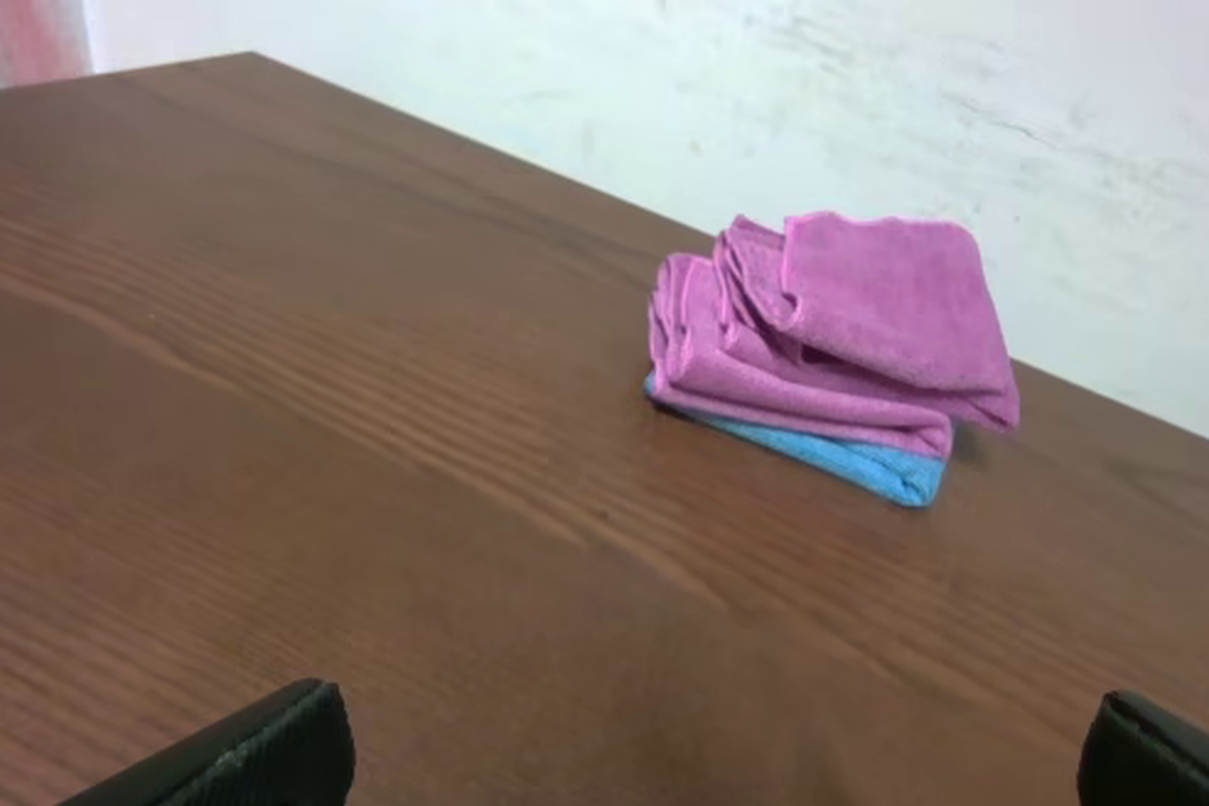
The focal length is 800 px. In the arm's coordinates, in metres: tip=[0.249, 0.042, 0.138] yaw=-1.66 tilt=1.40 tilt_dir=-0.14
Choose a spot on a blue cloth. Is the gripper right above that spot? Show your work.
Blue cloth: at (898, 475)
Where the gripper would land: below the picture
Gap right in the picture ≈ 0.137 m
Gap up in the picture ≈ 0.259 m
Picture right, in the arm's axes = (cos(yaw), sin(yaw)) = (cos(-1.66), sin(-1.66)) = (-0.089, -0.996)
Picture up, in the arm's axes = (-sin(yaw), cos(yaw)) = (0.996, -0.089)
Move = gap right · picture right + gap up · picture up = 0.137 · (-0.089, -0.996) + 0.259 · (0.996, -0.089) = (0.246, -0.160) m
New position = tip + move = (0.249, 0.042) + (0.246, -0.160) = (0.495, -0.118) m
Length of the move = √(0.246² + (-0.160)²) = 0.293 m
Lined up (within 0.02 m)? 0.293 ≥ 0.02, so no
